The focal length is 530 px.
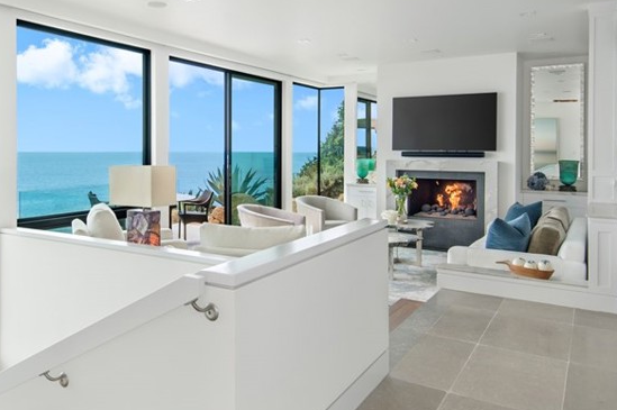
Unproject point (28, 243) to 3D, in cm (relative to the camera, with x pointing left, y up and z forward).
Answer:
(203, -28, 364)

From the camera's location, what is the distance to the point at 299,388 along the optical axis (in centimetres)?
218

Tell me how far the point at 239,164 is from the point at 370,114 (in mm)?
4222

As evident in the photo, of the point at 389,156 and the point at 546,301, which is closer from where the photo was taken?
the point at 546,301

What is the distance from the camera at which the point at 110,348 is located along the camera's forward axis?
1.90m

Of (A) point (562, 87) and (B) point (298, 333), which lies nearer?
(B) point (298, 333)

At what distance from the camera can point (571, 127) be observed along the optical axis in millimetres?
7400

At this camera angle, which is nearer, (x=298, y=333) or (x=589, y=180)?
(x=298, y=333)

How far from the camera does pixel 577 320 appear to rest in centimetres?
441

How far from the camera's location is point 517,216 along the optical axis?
6329 mm

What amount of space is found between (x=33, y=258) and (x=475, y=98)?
5913mm

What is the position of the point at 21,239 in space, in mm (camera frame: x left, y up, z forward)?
(2113, -263, 3685)

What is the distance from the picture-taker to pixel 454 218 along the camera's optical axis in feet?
25.5

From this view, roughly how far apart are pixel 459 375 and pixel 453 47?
4635 millimetres

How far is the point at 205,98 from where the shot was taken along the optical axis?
8.08 metres

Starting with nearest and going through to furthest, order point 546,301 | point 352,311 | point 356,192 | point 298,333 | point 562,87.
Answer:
point 298,333 → point 352,311 → point 546,301 → point 562,87 → point 356,192

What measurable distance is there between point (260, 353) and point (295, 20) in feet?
12.7

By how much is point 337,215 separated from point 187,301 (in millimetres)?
5083

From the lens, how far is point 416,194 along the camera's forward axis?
8.17m

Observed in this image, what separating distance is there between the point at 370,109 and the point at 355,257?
8981 millimetres

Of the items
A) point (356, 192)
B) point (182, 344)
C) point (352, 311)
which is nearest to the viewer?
point (182, 344)

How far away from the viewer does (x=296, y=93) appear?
30.5 ft

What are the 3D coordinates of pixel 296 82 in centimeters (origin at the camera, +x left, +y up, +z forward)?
(24, 210, 894)
